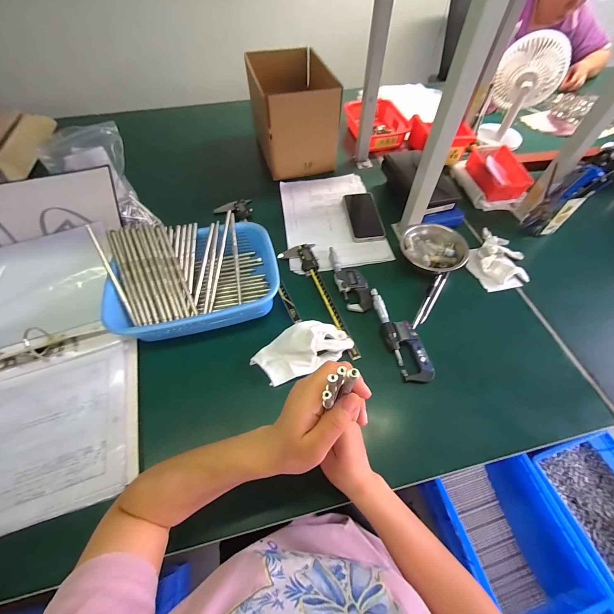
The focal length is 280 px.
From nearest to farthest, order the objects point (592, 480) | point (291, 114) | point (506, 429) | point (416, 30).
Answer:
1. point (506, 429)
2. point (291, 114)
3. point (592, 480)
4. point (416, 30)

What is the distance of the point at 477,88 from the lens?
0.70m

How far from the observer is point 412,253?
55.1 cm

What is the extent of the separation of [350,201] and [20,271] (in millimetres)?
806

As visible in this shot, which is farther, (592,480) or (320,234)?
(592,480)

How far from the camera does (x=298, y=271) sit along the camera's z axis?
579 millimetres

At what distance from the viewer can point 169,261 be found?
521 mm

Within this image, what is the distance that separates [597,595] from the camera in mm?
644

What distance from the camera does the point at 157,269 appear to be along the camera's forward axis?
507 mm

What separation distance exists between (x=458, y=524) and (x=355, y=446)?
68.6cm

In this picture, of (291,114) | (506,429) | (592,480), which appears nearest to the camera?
(506,429)

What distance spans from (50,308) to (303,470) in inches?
22.11

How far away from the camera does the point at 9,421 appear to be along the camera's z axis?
40.8cm

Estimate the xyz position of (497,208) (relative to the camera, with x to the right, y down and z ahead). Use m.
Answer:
(0.457, -0.235, 0.665)

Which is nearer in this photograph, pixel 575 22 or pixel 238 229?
pixel 238 229

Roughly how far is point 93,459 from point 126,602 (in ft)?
0.80

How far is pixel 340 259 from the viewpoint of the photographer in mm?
586

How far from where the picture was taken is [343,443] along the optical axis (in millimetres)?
329

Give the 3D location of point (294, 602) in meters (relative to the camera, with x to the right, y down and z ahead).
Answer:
(-0.009, 0.238, 0.222)

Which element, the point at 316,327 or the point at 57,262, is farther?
the point at 57,262

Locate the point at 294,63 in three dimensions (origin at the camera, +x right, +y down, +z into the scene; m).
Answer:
(-0.030, -0.634, 0.748)

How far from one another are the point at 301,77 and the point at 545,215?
2.290 feet

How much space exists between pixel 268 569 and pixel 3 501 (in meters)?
0.36
